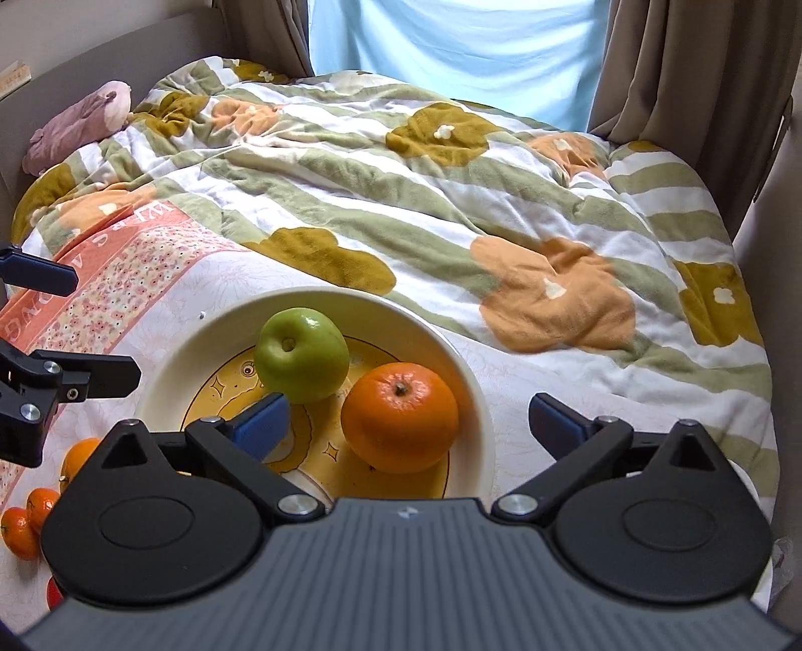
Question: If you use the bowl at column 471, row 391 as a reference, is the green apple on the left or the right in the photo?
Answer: left

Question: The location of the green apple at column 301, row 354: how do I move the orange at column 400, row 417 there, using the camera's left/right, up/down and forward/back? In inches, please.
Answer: 2.0 inches left, 1.0 inches up and 0.7 inches forward

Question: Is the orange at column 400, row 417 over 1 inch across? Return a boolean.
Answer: true

